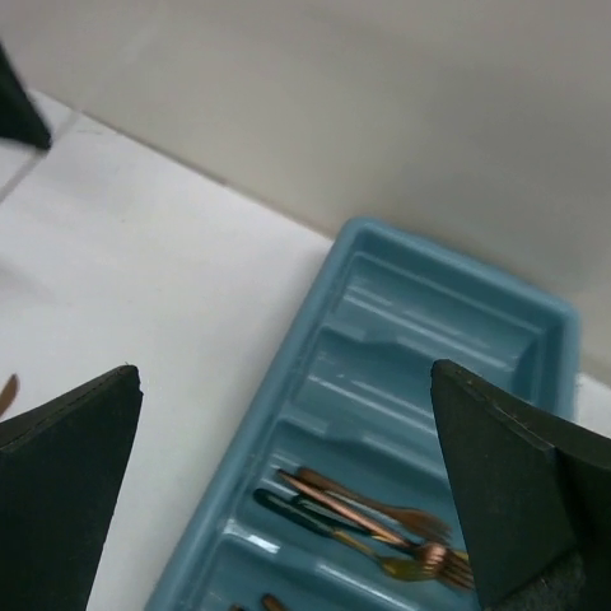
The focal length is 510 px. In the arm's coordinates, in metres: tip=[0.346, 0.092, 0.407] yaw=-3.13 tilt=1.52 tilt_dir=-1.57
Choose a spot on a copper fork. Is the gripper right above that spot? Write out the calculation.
Copper fork: pixel (418, 521)
Going straight down, the gripper lands at: (221, 578)
Gap right in the picture: about 0.185 m
Gap up in the picture: about 0.053 m
Picture right, in the arm's axes = (cos(yaw), sin(yaw)) = (cos(-3.13), sin(-3.13)) = (-1.000, -0.012)
Picture up, in the arm's axes = (-sin(yaw), cos(yaw)) = (0.012, -1.000)
Move = gap right * picture right + gap up * picture up = 0.185 * (-1.000, -0.012) + 0.053 * (0.012, -1.000) = (-0.184, -0.055) m
Goal = tip + move = (0.346, 0.092) + (-0.184, -0.055) = (0.162, 0.037) m
Distance to move = sqrt((-0.184)^2 + (-0.055)^2) = 0.192 m
Lined up (within 0.02 m)? 0.192 >= 0.02, so no
